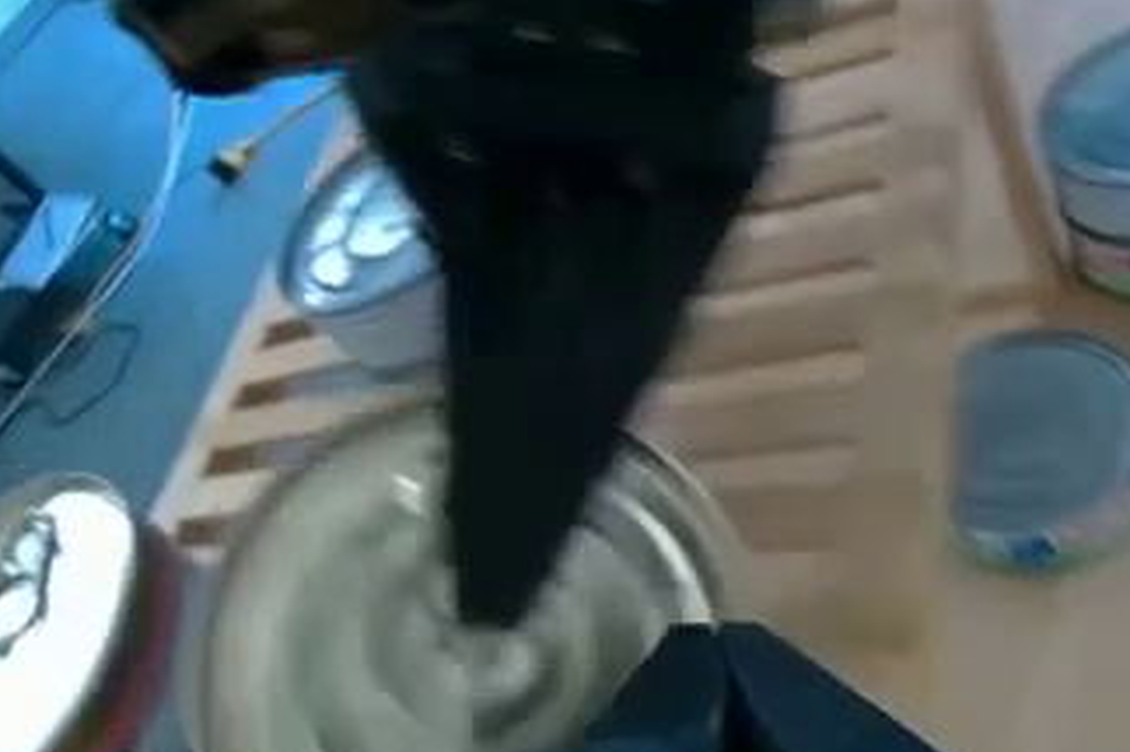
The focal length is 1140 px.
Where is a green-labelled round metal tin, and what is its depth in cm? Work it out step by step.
Pixel: (1054, 414)
Endpoints: (1051, 569), (1067, 335)
Size in the image = sqrt((1067 - 1051)^2 + (569 - 335)^2) = 235 px
True size: about 8.5 cm
Distance from the camera = focal length * true size / size in the image = 1140 * 8.5 / 235 = 41.2 cm
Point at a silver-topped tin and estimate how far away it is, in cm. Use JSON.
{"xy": [355, 274], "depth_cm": 33.1}
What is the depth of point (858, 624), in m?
0.22
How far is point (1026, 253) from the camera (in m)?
0.45
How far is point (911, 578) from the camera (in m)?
0.22
